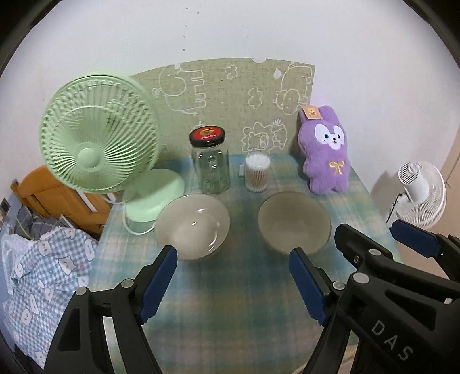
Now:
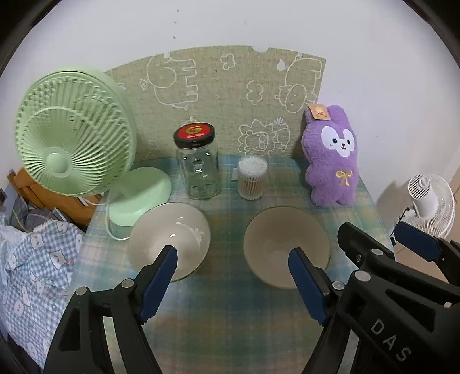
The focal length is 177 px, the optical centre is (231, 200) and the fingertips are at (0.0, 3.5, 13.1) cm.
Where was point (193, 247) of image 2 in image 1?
[213, 232]
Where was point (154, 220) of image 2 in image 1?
[175, 211]
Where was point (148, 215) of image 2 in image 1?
[169, 207]
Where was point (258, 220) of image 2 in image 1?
[268, 204]
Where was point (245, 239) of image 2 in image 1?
[259, 221]
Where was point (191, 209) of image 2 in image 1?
[210, 199]
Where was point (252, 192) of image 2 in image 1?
[258, 185]
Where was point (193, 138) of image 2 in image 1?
[207, 138]
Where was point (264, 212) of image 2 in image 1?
[272, 198]
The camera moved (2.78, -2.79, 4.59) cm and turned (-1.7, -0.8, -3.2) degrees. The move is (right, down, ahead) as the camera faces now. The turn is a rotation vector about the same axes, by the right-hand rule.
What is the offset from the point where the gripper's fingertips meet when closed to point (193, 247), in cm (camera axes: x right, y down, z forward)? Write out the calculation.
In image 1: (213, 232)
Lens distortion: small
Corrected for the turn = (213, 232) rotated by (1.7, 0.8, 3.2) degrees = (214, 226)
Parallax in x = 214 - 193 = 21 px
Pixels from centre = 214 - 231 = -17 px
Depth = (focal length × move right - pixels from centre × move ahead) / parallax = (177 × 2.78 - (-17) × 4.59) / 21 = (492.06 - (-78.03)) / 21 = 570.09 / 21 = 27.1 cm
Right of the camera ≈ -6.1 cm
Down from the camera ≈ 7.5 cm
From the fingertips = (right, down, depth) - fingertips = (-6.1, 7.5, 27.1) - (0.0, 3.5, 13.1) = (-6.1, 4.0, 14.0) cm
Would closing now pinch that exact spot? no
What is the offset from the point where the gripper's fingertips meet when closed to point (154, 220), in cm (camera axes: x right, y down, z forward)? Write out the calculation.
In image 1: (175, 211)
Lens distortion: too large to triangulate
Depth by eye ≈ 25.9 cm
Right of the camera ≈ -12.2 cm
Down from the camera ≈ 3.1 cm
From the fingertips = (right, down, depth) - fingertips = (-12.2, 3.1, 25.9) - (0.0, 3.5, 13.1) = (-12.2, -0.4, 12.8) cm
Would closing now pinch that exact spot? no
